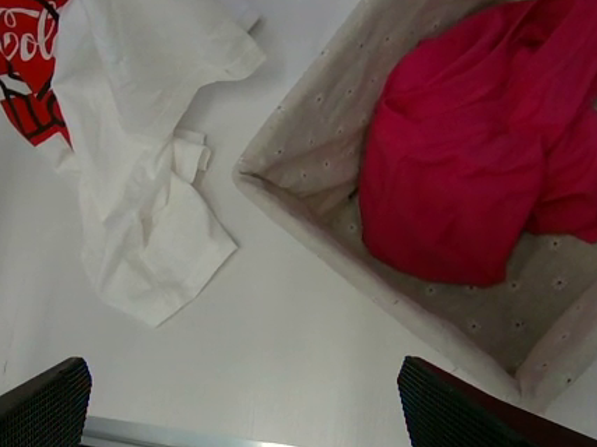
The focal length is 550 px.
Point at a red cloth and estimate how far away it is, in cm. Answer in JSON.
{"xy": [490, 147], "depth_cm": 41.9}
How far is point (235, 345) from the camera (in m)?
0.561
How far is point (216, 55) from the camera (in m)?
0.520
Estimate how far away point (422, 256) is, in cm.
45.9
